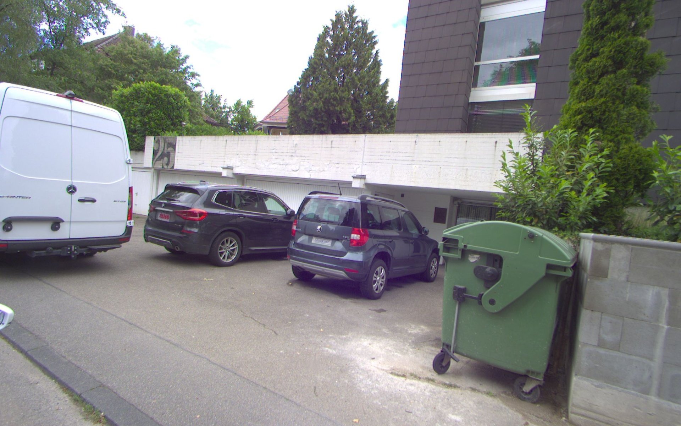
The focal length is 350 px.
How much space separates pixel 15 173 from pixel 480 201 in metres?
10.6

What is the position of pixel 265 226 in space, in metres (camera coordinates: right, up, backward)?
(-1.74, -0.08, -7.98)

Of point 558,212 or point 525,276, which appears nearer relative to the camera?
point 525,276

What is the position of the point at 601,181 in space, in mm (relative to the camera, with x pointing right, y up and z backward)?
(2893, 441, -3902)

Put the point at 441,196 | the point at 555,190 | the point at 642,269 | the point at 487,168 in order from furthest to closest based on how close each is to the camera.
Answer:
1. the point at 441,196
2. the point at 487,168
3. the point at 555,190
4. the point at 642,269

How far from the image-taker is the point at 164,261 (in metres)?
7.05

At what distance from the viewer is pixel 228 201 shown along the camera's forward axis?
23.9 ft

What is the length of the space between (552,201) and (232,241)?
5767mm

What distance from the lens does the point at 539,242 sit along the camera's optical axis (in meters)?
2.76

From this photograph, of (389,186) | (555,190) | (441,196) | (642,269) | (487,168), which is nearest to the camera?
(642,269)

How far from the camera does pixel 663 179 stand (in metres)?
3.70

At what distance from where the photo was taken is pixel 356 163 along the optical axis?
9963 millimetres

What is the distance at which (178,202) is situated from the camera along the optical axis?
676 centimetres

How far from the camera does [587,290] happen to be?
8.97ft

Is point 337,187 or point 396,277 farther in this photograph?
point 337,187

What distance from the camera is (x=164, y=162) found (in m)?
14.7

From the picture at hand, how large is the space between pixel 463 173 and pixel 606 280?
6.11m

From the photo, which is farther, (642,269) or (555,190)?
(555,190)

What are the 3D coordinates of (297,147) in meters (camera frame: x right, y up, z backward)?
(-1.41, 2.30, -11.09)

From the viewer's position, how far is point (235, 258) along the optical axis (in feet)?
24.2

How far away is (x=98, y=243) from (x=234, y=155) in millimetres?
7524

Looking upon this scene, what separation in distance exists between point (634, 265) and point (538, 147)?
2.35 metres

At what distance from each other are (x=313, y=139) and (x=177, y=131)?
8793 mm
